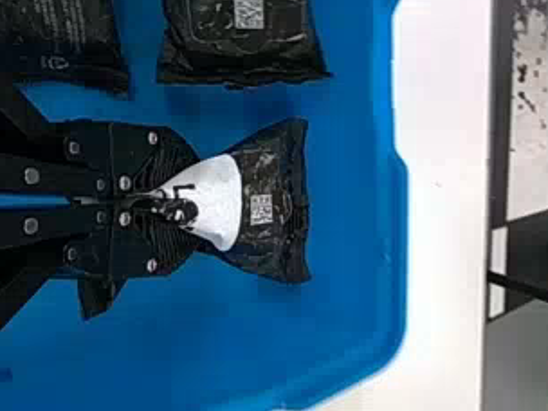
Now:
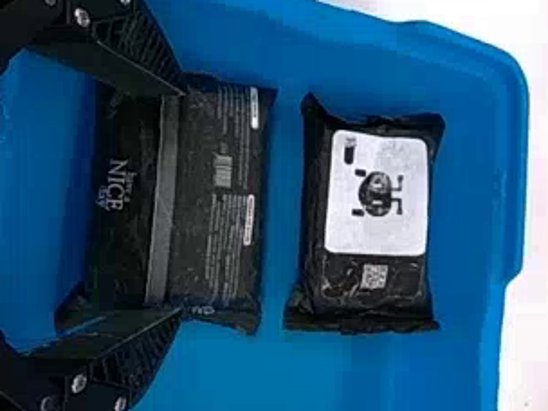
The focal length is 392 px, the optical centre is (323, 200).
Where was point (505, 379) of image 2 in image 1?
[416, 163]
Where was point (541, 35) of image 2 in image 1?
out of view
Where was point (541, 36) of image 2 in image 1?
out of view
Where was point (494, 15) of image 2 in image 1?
out of view
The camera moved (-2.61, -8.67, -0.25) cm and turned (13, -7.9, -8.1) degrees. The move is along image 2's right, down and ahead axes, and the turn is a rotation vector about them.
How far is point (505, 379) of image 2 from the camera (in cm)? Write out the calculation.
In image 1: (416, 163)
Lens distortion: small
Without the rotation = (416, 163) rotated by (-13, 7.9, 8.1) degrees = (475, 271)
Shift in y = 271 − 379 = -108 px
Pixels from centre = 271 − 200 = 71 px
Depth = (focal length × move down − pixels from centre × move ahead) / shift = (392 × (-8.67) − 71 × (-0.25)) / (-108) = (-3398.64 − (-17.75)) / (-108) = -3380.89 / (-108) = 31.3 cm
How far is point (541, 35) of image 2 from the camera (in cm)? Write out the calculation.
In image 1: out of view, so can't triangulate
Depth by eye ≈ 32.6 cm
